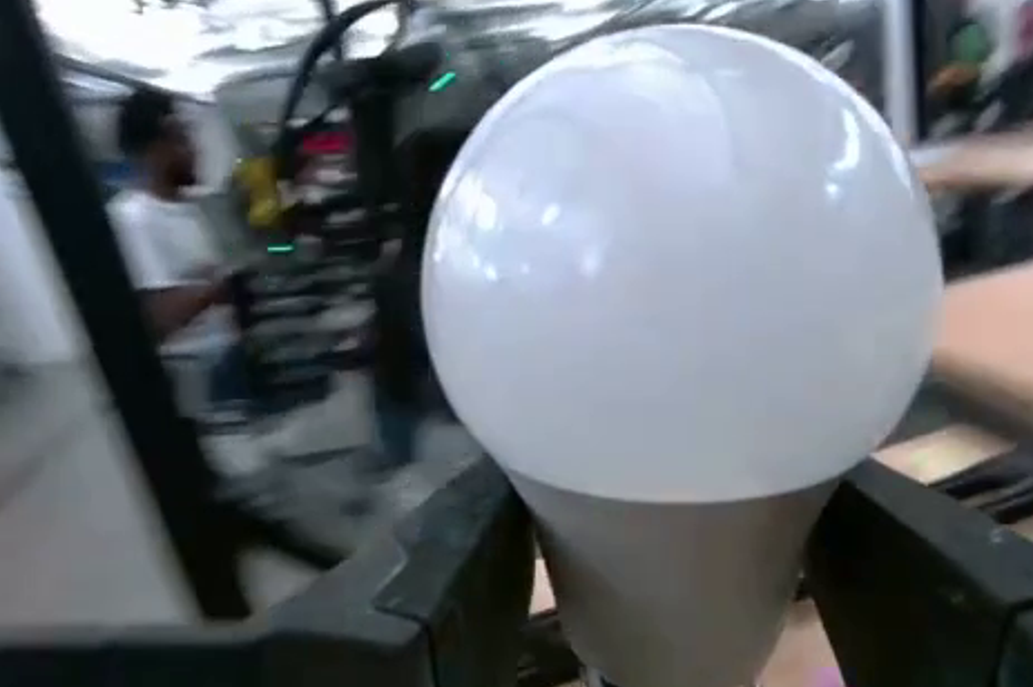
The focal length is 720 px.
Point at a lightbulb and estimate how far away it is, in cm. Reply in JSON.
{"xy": [679, 288], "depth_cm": 6.9}
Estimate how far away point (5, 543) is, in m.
2.565
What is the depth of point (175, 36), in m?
3.801
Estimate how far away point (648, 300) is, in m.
0.070
